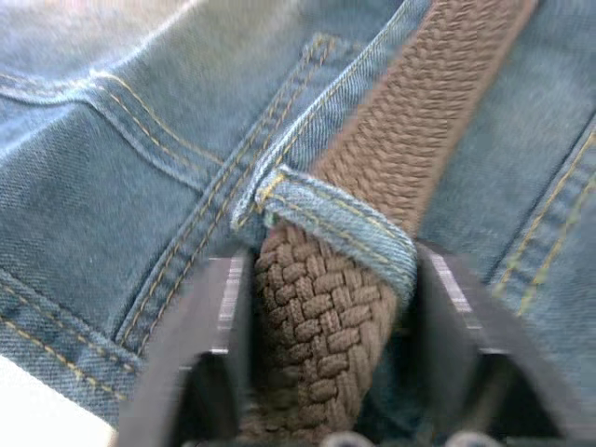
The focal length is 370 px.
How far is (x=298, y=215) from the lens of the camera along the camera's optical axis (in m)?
0.09

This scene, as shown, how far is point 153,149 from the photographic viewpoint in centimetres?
11.6

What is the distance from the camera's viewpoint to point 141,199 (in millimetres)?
108

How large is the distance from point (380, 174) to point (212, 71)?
0.08 meters

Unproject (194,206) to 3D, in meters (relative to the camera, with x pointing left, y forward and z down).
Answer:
(0.031, 0.108, -0.005)

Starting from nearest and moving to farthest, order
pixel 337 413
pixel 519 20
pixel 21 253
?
pixel 337 413 < pixel 21 253 < pixel 519 20

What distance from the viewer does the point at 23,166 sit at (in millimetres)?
102

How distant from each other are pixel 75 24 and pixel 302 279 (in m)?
0.16

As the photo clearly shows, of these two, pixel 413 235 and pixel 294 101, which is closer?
pixel 413 235

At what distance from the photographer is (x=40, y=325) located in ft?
0.28

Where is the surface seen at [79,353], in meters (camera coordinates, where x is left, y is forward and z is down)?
(0.051, 0.085, 0.030)

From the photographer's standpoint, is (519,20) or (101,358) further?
(519,20)

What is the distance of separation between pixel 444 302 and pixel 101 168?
10.0cm

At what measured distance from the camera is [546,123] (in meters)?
0.12

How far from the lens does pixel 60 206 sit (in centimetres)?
10.0

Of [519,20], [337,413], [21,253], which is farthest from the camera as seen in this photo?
[519,20]

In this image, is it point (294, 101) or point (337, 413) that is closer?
point (337, 413)

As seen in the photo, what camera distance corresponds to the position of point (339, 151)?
10.3 cm

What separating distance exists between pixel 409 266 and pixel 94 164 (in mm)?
93

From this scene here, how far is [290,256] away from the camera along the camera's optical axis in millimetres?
83

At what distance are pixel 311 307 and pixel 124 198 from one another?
66 mm

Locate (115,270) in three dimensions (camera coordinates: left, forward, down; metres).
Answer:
(0.048, 0.096, 0.012)

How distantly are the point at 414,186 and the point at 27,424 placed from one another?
10.8cm
